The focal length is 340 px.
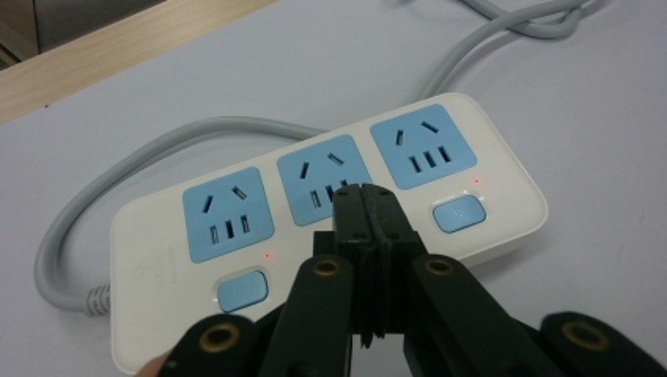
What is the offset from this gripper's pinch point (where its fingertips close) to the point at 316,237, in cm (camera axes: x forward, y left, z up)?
(-2.2, 1.5, -0.7)

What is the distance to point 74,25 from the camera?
1.37 m

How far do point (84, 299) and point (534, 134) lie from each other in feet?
0.73

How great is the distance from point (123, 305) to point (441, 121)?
0.15 m

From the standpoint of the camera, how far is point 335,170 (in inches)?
5.55

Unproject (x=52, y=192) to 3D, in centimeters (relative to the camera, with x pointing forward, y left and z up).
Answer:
(19.1, 15.8, -0.3)

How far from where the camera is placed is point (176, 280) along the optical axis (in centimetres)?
12.8

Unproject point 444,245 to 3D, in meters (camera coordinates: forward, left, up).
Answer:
(0.123, -0.041, -0.021)

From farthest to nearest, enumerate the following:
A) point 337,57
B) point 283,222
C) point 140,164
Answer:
point 337,57 > point 140,164 > point 283,222

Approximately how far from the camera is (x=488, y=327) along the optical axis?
54 millimetres

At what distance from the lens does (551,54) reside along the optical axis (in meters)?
0.20

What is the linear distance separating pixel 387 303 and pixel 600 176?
0.14 meters

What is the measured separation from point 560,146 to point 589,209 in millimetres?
35

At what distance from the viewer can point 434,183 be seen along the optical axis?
13.4 cm

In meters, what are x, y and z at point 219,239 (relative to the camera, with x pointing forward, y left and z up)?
(0.133, 0.044, -0.020)

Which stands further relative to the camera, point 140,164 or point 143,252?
point 140,164

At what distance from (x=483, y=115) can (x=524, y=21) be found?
0.10 meters

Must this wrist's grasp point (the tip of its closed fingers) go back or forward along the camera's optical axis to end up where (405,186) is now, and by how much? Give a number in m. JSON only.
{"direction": "forward", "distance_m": 0.022}

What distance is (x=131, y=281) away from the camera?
0.426 feet

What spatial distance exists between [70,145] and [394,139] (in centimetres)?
19.5

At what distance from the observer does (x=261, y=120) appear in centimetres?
18.7

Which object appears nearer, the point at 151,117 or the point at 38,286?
the point at 38,286

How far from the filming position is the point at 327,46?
220mm

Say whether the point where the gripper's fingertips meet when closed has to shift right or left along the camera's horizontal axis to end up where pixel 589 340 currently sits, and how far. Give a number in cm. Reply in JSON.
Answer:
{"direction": "right", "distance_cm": 3.1}

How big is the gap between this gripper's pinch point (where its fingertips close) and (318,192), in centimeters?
3.0

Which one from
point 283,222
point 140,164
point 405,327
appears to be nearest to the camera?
point 405,327
